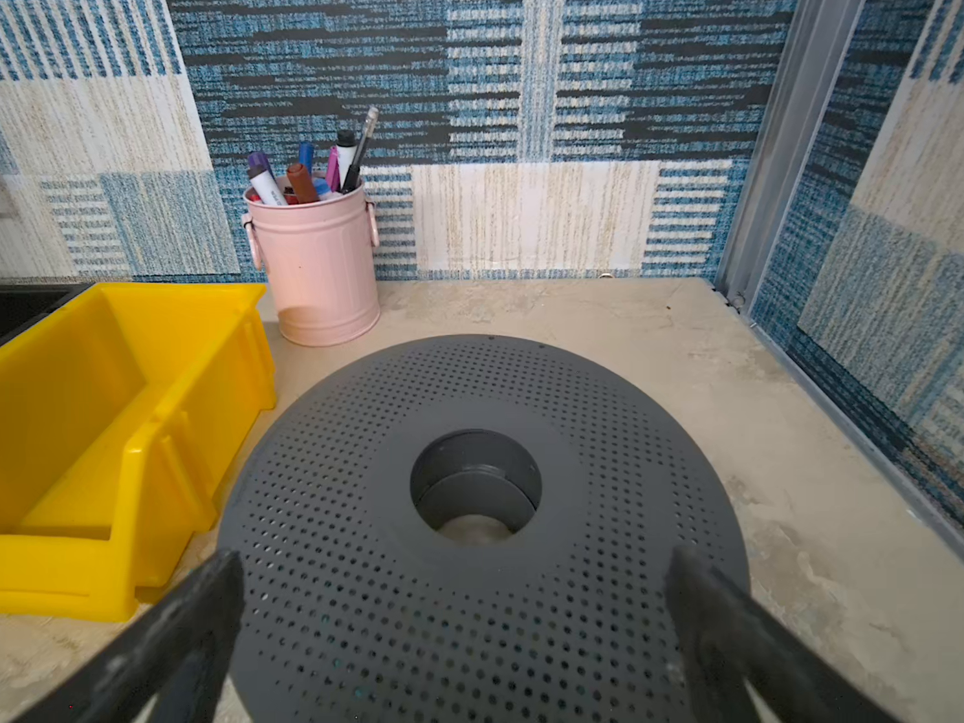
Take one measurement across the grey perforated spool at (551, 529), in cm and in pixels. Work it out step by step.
Actual size ≈ 20.4 cm
Edges: (220, 529), (738, 529)
Apparent size = 738 − 220 = 518 px
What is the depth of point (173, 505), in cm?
21.1
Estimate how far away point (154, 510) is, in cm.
19.8
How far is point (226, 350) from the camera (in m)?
0.252
